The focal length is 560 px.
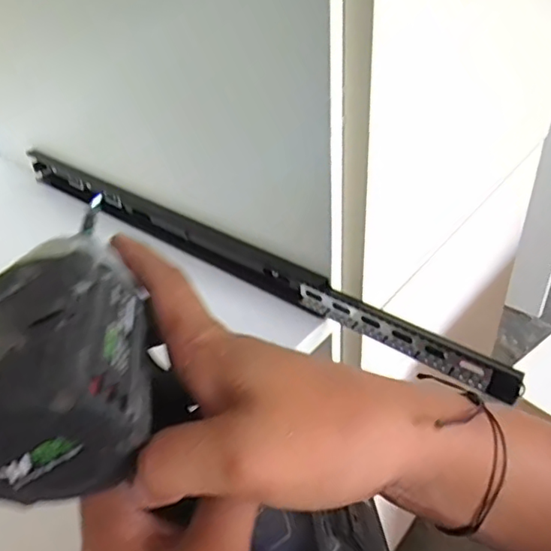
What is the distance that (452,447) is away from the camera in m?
0.202

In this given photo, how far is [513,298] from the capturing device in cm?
128.5

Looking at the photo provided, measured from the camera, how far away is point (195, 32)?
57.9 centimetres

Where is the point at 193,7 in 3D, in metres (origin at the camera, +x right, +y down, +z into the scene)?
(-0.082, -0.268, 0.562)

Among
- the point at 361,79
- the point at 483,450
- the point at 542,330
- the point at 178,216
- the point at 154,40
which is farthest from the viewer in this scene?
the point at 542,330

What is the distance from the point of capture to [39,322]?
0.623ft

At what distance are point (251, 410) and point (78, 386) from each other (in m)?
0.055

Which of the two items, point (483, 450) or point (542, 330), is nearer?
point (483, 450)

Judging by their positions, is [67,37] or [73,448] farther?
[67,37]

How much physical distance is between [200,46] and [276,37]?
0.088 metres

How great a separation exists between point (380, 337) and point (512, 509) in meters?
0.185

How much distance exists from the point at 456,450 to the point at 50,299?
0.508 feet

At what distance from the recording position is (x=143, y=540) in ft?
0.695

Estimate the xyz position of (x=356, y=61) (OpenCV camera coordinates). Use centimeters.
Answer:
(4.6, -12.1, 31.8)

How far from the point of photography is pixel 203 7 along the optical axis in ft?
1.836

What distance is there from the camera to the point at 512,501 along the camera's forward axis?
21.8 centimetres

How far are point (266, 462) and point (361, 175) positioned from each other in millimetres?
225

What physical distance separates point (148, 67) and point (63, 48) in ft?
0.313

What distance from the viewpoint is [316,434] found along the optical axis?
185mm

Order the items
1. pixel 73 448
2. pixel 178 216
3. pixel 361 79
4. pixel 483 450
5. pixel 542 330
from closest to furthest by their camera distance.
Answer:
pixel 73 448 < pixel 483 450 < pixel 361 79 < pixel 178 216 < pixel 542 330

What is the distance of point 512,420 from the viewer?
232 millimetres

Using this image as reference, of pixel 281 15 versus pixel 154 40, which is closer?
pixel 281 15

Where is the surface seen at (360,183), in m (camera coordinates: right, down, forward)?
(0.055, -0.059, 0.360)
